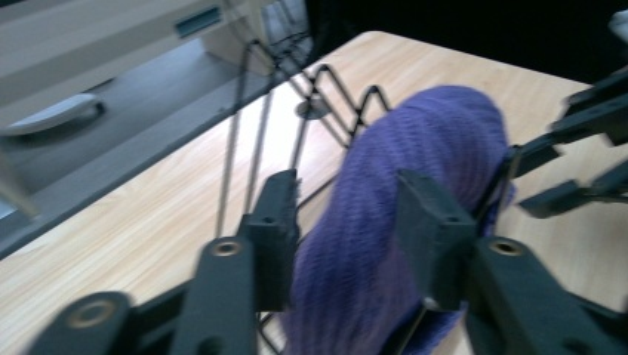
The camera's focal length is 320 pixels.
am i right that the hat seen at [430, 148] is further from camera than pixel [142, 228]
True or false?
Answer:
false
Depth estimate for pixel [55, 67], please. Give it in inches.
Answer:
Approximately 40.9 in.
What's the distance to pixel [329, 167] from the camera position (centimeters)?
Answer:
Depth: 36.1 cm.
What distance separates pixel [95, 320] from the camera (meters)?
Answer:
That's 0.052 m.
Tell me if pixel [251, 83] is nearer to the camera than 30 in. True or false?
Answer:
false
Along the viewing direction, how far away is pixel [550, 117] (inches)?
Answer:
Its depth is about 15.1 in.
